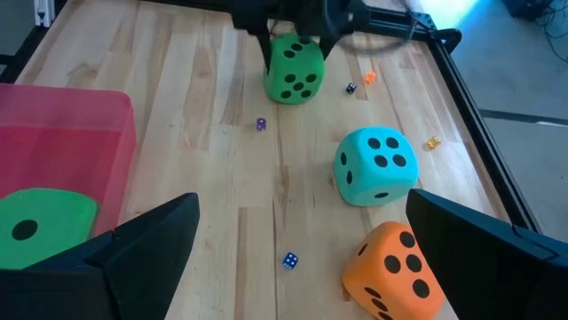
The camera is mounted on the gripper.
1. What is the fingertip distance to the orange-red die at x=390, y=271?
Roughly 207 millimeters.
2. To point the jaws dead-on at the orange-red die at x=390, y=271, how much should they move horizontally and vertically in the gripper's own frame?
Right 92 millimeters, down 140 millimeters.
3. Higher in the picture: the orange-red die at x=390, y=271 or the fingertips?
The fingertips.
